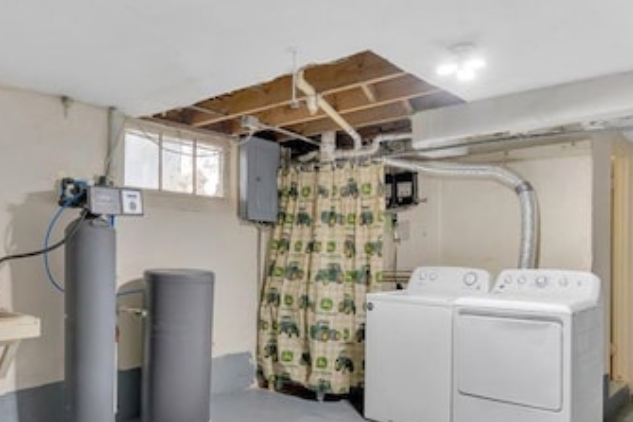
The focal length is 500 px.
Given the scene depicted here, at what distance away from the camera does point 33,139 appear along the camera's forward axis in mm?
3108

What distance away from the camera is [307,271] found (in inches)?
164

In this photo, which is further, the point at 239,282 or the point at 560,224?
the point at 239,282

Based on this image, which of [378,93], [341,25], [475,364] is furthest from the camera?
[378,93]

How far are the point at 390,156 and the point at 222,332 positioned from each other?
6.66 ft

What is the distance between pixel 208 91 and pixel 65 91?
0.92 metres

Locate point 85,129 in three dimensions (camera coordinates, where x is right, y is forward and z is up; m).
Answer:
(-1.55, 3.38, 0.53)

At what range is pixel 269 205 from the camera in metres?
4.37

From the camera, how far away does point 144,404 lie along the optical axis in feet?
10.5

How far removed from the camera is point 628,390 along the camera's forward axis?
4.03 metres

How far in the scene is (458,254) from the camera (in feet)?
13.1

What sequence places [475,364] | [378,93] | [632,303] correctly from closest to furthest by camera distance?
[475,364] < [378,93] < [632,303]

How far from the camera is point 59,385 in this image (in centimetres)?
308

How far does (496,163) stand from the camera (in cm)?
390

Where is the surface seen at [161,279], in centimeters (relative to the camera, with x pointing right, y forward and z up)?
(-103, 323, -46)

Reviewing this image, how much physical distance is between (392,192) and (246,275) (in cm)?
146

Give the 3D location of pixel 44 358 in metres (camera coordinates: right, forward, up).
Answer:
(-1.74, 3.05, -0.95)

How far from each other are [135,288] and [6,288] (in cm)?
83

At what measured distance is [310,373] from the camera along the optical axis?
13.0 ft

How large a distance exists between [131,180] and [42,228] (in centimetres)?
76

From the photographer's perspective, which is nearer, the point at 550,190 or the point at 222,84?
the point at 222,84

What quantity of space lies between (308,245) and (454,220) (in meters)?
1.21
